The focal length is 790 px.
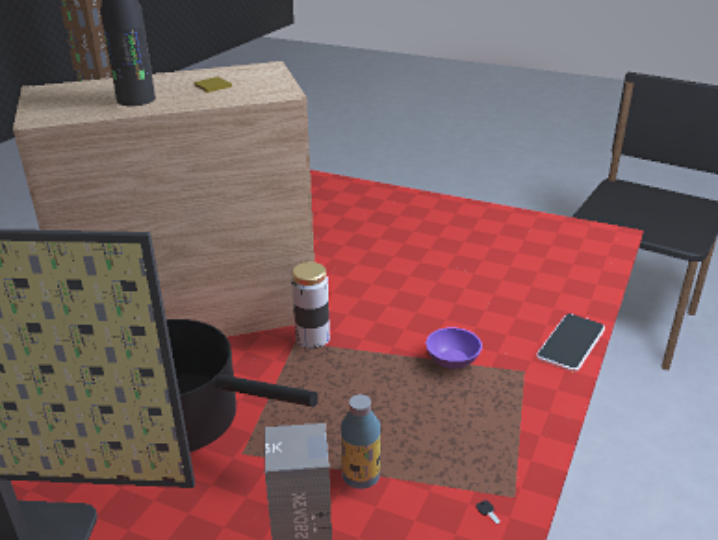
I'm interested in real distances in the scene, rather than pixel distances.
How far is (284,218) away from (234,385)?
333 mm

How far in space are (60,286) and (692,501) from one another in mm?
1991

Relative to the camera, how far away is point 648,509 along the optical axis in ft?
7.199

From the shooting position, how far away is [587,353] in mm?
1378

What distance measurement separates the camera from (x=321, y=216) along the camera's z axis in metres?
1.835

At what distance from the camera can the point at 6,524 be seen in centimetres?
100.9

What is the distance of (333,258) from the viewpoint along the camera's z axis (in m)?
1.672

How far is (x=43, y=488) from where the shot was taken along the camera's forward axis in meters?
1.130

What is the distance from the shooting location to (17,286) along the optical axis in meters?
0.795

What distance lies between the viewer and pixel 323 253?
1692 mm

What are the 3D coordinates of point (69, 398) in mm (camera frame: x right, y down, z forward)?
(-322, 142, 871)

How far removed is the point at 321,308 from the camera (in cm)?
136.5

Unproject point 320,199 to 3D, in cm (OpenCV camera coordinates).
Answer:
(-9.4, -16.8, 190.7)

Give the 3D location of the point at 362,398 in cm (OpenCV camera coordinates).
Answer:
(0.5, 17.6, 108.2)

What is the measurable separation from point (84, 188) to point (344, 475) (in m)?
0.593
